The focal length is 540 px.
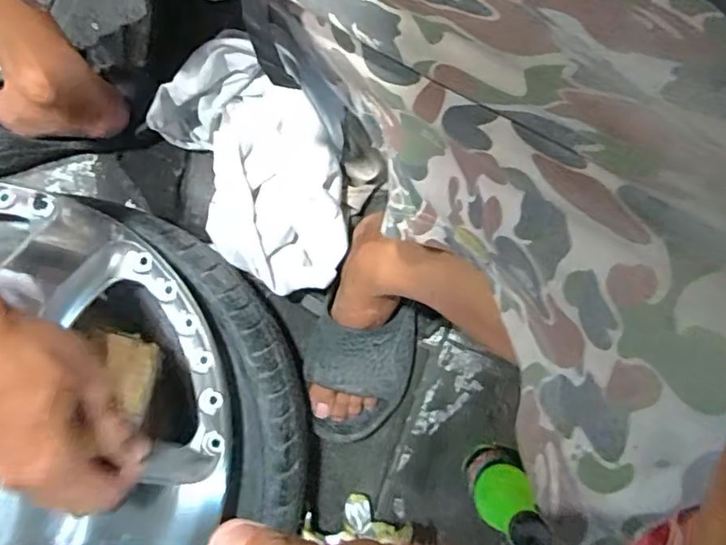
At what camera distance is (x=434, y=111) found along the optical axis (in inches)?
9.81

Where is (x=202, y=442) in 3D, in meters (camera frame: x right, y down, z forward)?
(-0.127, 0.134, 0.448)

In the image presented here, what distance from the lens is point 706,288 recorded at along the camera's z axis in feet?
0.575

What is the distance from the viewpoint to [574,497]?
0.696 feet

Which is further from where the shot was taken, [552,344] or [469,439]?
[469,439]

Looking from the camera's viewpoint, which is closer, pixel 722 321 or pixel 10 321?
pixel 722 321

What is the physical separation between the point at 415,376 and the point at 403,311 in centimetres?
9.3

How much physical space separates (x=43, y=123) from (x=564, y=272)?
0.601 meters

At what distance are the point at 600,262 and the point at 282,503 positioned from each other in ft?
1.302

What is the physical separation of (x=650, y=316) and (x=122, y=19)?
2.396ft

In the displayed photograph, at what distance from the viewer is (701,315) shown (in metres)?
0.175

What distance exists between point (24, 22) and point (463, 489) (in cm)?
65.9

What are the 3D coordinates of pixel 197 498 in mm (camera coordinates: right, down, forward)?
(-147, 201, 509)

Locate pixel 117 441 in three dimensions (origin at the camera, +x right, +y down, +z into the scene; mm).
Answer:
(-156, 106, 362)

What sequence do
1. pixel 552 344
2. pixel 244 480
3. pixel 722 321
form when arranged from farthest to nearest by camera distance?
1. pixel 244 480
2. pixel 552 344
3. pixel 722 321

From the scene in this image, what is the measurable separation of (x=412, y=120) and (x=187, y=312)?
0.887ft

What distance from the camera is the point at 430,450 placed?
638 mm

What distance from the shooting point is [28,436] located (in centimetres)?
31.0

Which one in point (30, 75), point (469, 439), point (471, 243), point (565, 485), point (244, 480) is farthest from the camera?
point (469, 439)

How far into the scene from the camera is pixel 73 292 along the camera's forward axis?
1.401ft

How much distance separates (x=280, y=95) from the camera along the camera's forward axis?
1.786ft

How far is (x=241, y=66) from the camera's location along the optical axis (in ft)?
1.852

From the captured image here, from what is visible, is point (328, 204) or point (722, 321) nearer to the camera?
point (722, 321)
